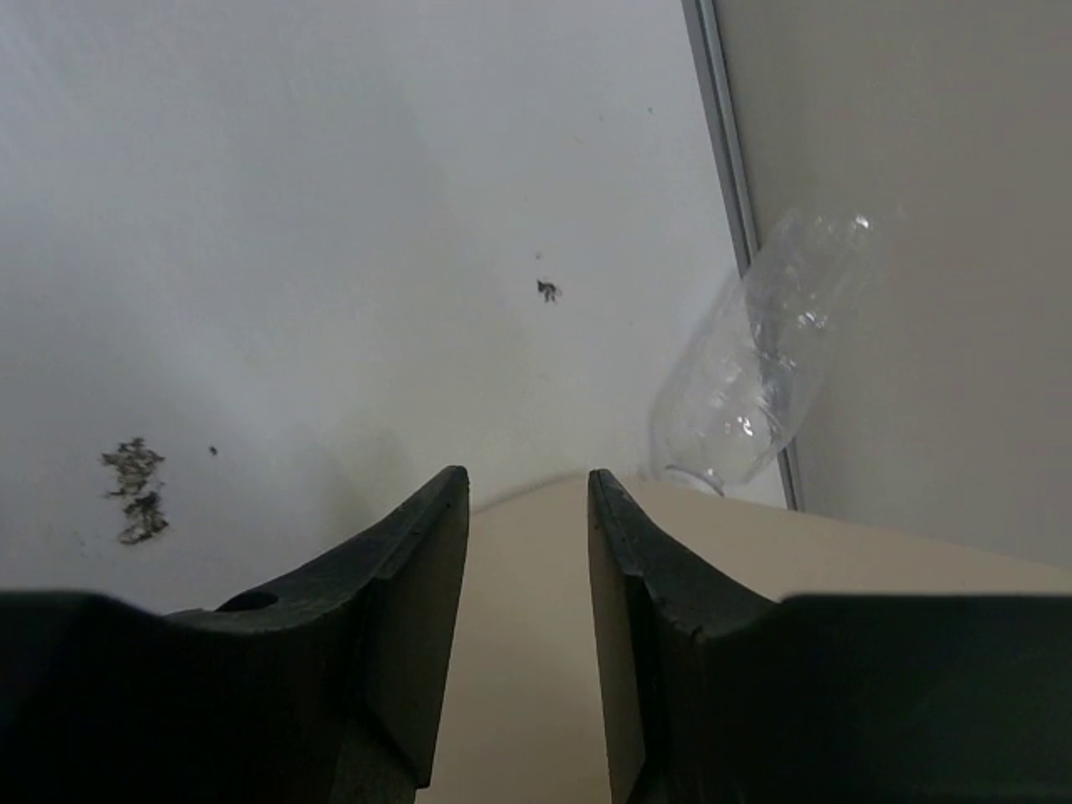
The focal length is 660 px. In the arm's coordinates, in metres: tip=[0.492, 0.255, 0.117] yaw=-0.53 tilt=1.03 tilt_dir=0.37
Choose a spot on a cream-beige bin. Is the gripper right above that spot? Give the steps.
Cream-beige bin: at (520, 670)
Going straight down, the gripper lands at: (325, 428)
Gap right in the image ≈ 0.007 m
Gap up in the image ≈ -0.054 m
Image right, in the arm's axes = (cos(yaw), sin(yaw)) = (cos(-0.53), sin(-0.53)) = (0.863, -0.506)
Image up, in the arm's axes = (-sin(yaw), cos(yaw)) = (0.506, 0.863)
Move = gap right × image right + gap up × image up = 0.007 × (0.863, -0.506) + (-0.054) × (0.506, 0.863) = (-0.021, -0.050) m
New position = tip + move = (0.492, 0.255) + (-0.021, -0.050) = (0.471, 0.205) m
Distance to move = √((-0.021)² + (-0.050)²) = 0.054 m
Lined up (within 0.02 m)? 0.054 ≥ 0.02, so no
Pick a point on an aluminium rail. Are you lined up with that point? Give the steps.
Aluminium rail: at (721, 185)
Going straight down, the gripper lands at: (325, 428)
Gap right in the image ≈ 0.240 m
Gap up in the image ≈ 0.108 m
Image right, in the arm's axes = (cos(yaw), sin(yaw)) = (cos(-0.53), sin(-0.53)) = (0.863, -0.506)
Image up, in the arm's axes = (-sin(yaw), cos(yaw)) = (0.506, 0.863)
Move = gap right × image right + gap up × image up = 0.240 × (0.863, -0.506) + 0.108 × (0.506, 0.863) = (0.262, -0.028) m
New position = tip + move = (0.492, 0.255) + (0.262, -0.028) = (0.754, 0.227) m
Distance to move = √(0.262² + (-0.028)²) = 0.263 m
Lined up (within 0.02 m)? 0.263 ≥ 0.02, so no
